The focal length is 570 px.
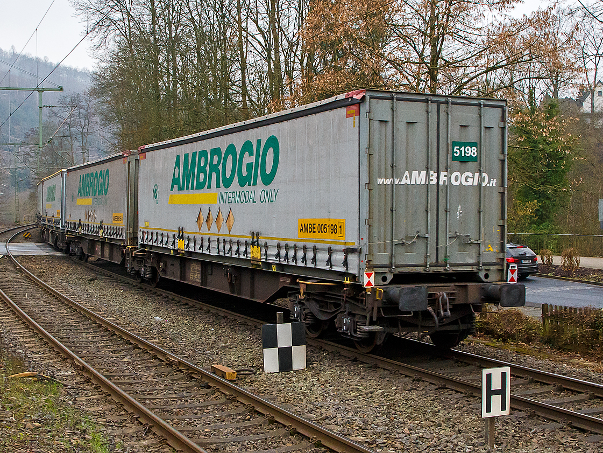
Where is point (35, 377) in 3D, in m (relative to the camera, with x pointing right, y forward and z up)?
(-3.56, 7.59, -2.02)

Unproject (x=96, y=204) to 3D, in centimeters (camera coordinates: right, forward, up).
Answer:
(-748, 2070, 79)

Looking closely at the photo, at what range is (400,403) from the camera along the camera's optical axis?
6623 mm

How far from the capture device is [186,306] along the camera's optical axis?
13734 millimetres

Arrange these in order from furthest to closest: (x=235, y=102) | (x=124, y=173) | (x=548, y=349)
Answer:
(x=235, y=102) > (x=124, y=173) > (x=548, y=349)

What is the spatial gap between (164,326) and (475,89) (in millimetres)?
9171

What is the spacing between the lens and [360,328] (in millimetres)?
7958

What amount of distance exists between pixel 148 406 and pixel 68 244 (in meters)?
22.5

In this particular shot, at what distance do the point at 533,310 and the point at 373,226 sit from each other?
7100 millimetres

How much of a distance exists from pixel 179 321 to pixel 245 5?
1607 cm

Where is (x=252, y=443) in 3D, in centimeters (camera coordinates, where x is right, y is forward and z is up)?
(-48, 557, -211)

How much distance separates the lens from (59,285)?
1773 cm

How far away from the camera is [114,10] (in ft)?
97.2

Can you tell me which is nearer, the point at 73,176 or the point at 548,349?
the point at 548,349

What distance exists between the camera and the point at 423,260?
26.2 ft

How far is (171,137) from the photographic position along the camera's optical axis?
87.4ft

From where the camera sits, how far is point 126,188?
17.3 meters

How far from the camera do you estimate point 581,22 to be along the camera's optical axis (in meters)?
13.2

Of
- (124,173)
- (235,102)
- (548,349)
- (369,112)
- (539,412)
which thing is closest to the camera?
(539,412)

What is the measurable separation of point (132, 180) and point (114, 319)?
6.22 meters

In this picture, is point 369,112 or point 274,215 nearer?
point 369,112

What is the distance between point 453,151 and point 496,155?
76cm

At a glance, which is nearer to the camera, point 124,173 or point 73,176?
point 124,173
